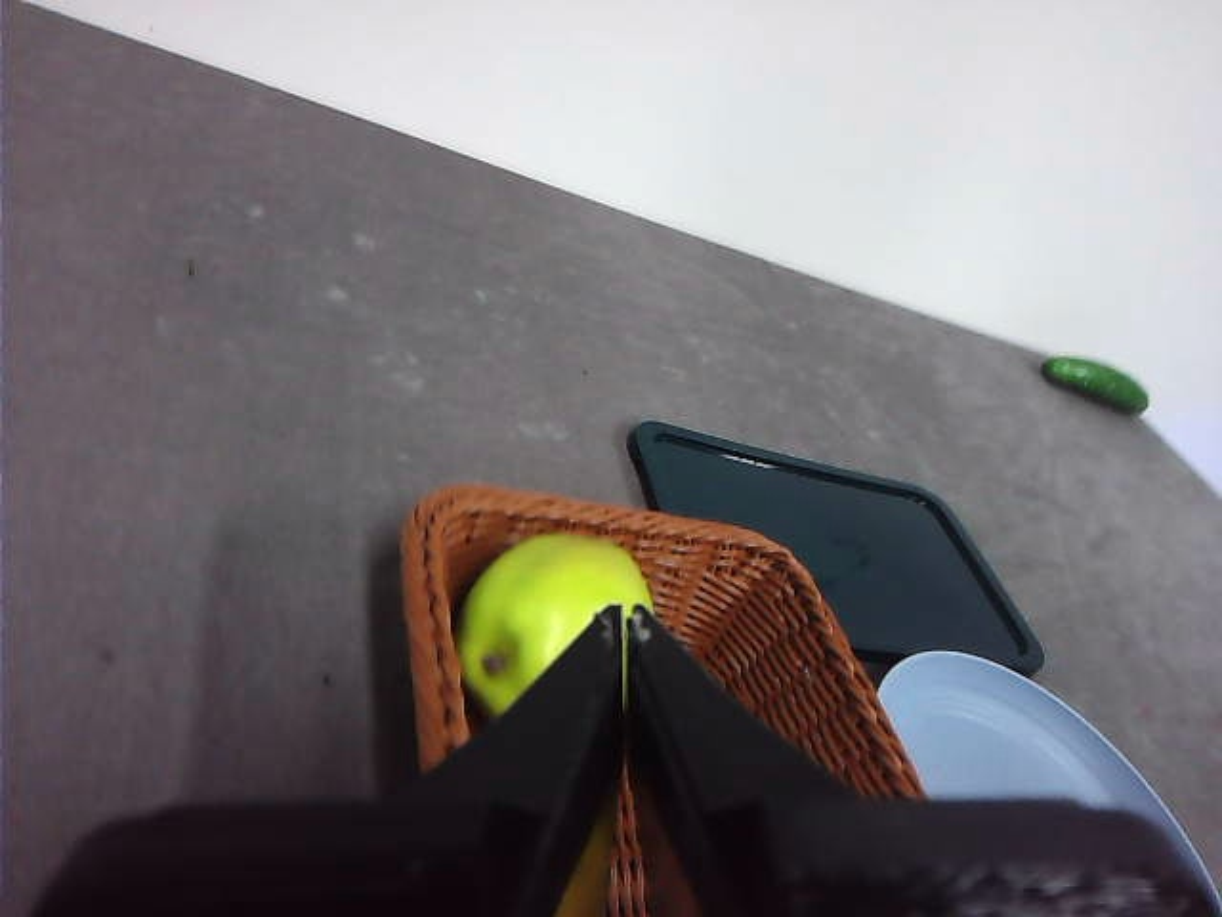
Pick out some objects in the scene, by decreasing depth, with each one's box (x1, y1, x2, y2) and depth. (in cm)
1. green cucumber: [1041, 355, 1149, 415], 102.8 cm
2. dark green tray: [628, 422, 1044, 674], 56.6 cm
3. light blue plate: [878, 651, 1222, 913], 48.2 cm
4. brown wicker basket: [401, 485, 920, 915], 41.1 cm
5. green apple: [458, 533, 651, 714], 29.7 cm

